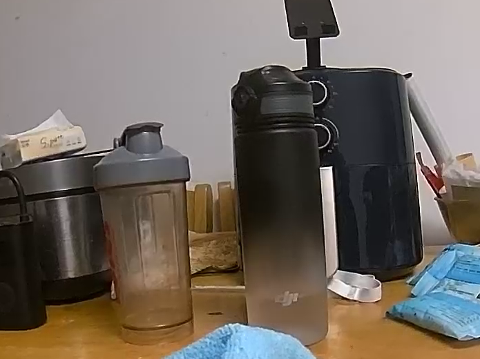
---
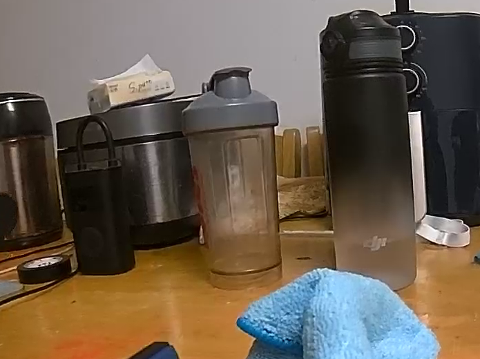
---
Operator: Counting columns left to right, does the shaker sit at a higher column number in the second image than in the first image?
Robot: Yes.
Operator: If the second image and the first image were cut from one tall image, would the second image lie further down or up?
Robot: Down.
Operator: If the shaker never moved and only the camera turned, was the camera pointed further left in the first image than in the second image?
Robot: No.
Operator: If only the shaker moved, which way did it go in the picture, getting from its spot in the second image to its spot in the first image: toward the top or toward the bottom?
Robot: Toward the bottom.
